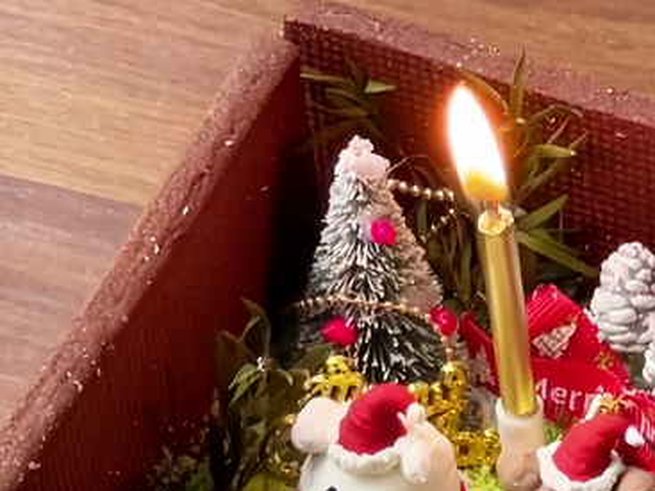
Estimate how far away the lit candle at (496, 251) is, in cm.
62.8
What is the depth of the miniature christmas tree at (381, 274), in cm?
66.9
